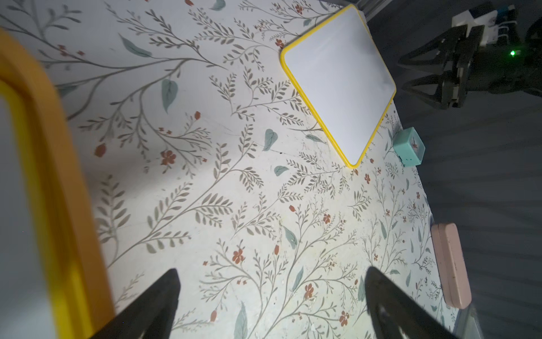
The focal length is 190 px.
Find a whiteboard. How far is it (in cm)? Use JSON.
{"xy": [332, 62], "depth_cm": 33.9}
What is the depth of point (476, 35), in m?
0.263
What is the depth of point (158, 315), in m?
0.079
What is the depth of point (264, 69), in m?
0.255
